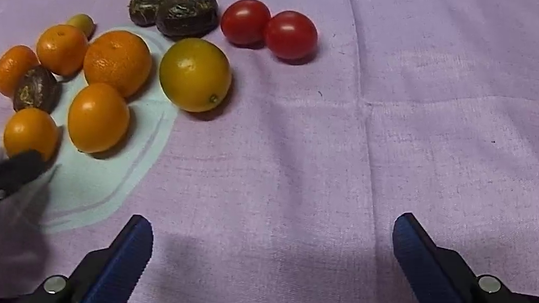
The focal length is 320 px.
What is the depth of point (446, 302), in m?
0.067
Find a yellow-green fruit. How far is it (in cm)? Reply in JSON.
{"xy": [195, 75], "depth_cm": 14.9}
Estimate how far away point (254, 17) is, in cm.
18.1
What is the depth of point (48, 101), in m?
0.188
